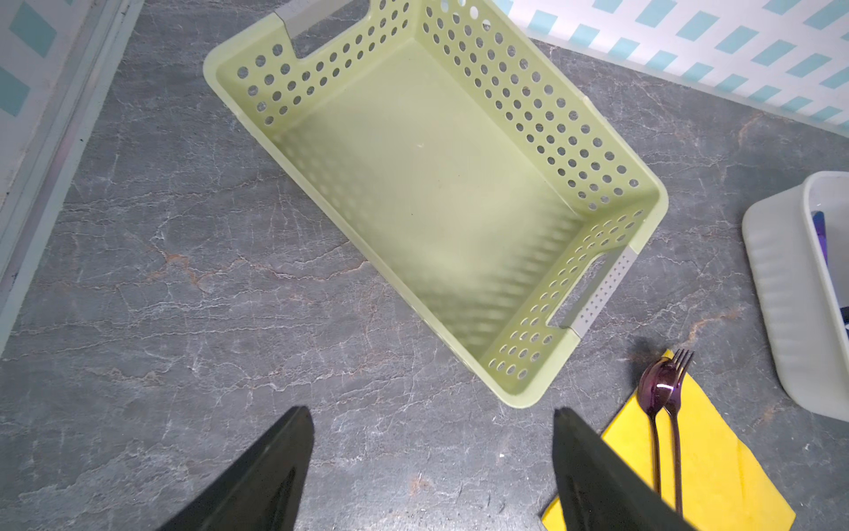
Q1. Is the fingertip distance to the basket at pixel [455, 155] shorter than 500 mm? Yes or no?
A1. Yes

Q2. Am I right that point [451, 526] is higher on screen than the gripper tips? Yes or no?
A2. No

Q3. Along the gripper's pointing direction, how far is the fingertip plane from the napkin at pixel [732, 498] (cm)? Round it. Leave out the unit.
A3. 9

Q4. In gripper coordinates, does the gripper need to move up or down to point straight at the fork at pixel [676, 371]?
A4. down

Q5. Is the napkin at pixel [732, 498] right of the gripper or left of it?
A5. right

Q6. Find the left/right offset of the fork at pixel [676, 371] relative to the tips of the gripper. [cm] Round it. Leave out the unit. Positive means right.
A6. 24

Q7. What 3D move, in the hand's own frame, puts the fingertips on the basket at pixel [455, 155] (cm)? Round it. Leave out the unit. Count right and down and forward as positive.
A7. (3, -4, 25)

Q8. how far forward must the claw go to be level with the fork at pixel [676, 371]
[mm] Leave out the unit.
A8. 144

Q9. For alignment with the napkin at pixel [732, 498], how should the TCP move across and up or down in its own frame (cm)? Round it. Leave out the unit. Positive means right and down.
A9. (29, 24)

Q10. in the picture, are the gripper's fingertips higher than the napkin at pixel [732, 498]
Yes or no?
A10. Yes

